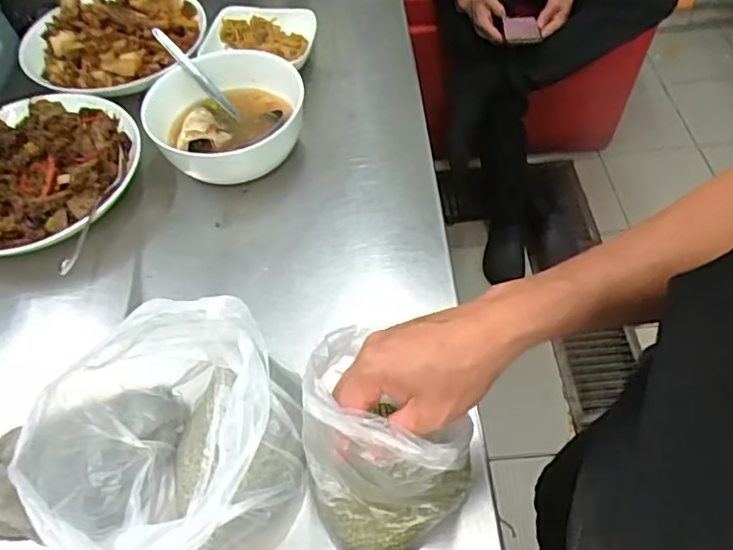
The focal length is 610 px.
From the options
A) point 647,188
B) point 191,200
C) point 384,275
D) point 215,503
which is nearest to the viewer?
point 215,503

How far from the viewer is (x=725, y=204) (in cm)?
37.9

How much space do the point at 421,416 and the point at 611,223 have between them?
170.8 centimetres

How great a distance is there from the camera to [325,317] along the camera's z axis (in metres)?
0.622

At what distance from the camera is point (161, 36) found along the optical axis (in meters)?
0.730

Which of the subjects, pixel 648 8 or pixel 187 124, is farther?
pixel 648 8

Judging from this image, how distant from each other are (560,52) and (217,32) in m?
0.711

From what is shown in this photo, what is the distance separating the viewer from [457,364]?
38.4cm

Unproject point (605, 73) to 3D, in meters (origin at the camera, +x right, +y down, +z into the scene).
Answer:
(0.655, -0.553, 1.653)

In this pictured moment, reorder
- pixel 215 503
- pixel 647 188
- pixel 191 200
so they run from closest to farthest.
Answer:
pixel 215 503 → pixel 191 200 → pixel 647 188

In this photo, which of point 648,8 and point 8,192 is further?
point 648,8

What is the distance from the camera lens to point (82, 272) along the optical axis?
0.651 m

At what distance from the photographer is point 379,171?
0.721 metres

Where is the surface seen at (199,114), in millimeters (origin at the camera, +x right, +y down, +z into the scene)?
(-205, -197, 744)

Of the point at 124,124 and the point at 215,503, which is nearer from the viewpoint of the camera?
the point at 215,503

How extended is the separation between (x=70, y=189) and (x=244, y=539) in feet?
1.362

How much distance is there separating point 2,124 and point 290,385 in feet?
1.682

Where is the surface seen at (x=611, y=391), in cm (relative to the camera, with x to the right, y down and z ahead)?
(56.4, 26.8, 139.5)

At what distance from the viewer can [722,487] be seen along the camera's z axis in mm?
235

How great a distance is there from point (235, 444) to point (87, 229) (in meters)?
0.324

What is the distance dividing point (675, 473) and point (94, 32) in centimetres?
87.3

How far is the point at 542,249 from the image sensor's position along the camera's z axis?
1620 mm

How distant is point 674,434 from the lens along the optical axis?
0.268 meters
